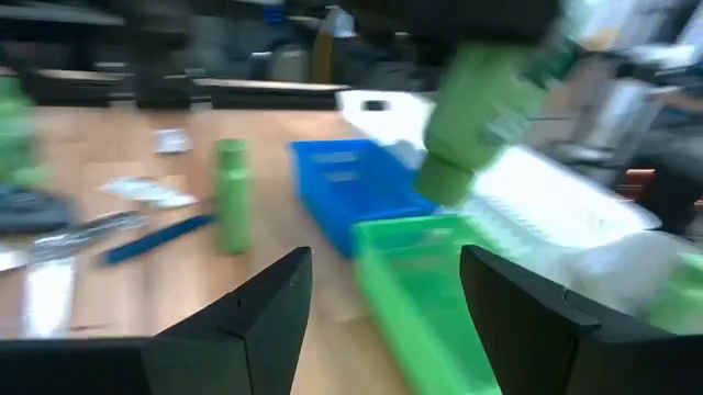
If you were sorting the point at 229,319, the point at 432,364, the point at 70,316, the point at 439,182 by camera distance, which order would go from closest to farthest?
the point at 229,319
the point at 439,182
the point at 432,364
the point at 70,316

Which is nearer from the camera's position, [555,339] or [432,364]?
[555,339]

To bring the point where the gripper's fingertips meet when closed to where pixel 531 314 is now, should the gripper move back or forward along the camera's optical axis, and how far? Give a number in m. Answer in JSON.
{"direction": "back", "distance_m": 0.039}

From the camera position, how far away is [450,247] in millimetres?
326

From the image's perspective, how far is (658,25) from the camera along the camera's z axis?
2.67 meters

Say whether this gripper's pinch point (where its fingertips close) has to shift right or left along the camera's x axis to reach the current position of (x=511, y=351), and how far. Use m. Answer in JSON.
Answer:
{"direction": "right", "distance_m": 0.023}

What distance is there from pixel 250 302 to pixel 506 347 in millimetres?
57

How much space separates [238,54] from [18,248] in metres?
3.46

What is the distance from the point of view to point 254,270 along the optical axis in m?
0.30

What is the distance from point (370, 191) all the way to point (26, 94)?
0.48 metres

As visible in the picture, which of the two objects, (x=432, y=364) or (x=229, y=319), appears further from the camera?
(x=432, y=364)

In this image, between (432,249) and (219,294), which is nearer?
(219,294)

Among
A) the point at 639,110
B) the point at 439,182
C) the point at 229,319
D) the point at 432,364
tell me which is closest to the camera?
the point at 229,319

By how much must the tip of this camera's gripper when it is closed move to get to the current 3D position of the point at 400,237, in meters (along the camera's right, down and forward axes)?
(0.025, 0.016, 0.193)

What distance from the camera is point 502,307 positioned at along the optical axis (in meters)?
0.08

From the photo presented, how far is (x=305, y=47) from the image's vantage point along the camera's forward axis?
10.053 feet

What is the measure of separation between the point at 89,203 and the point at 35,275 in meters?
0.10

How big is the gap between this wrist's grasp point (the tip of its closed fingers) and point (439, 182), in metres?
0.04

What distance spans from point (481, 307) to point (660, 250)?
31.5cm

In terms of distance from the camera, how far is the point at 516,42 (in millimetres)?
112

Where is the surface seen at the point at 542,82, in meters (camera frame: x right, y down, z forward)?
(0.060, -0.038, 0.116)

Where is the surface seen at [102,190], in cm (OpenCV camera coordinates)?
(-25.3, -0.7, 34.9)

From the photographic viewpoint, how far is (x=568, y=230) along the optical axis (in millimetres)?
386

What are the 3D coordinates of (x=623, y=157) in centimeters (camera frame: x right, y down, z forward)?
(199.5, -30.1, 265.5)

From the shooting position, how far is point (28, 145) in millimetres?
324

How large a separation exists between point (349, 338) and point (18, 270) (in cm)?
24.2

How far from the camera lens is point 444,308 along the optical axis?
0.30 metres
